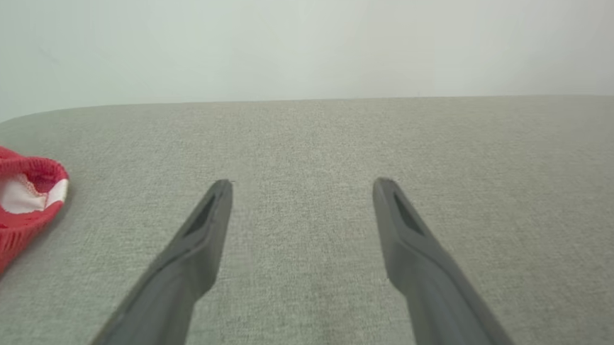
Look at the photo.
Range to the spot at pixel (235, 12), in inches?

19 inches

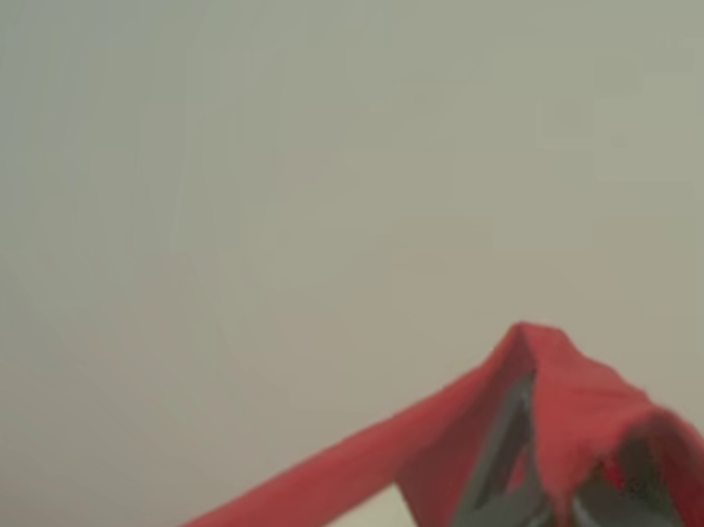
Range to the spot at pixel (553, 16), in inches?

10 inches

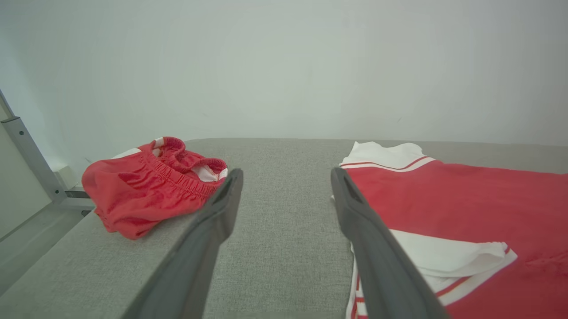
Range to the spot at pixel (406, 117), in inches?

24 inches

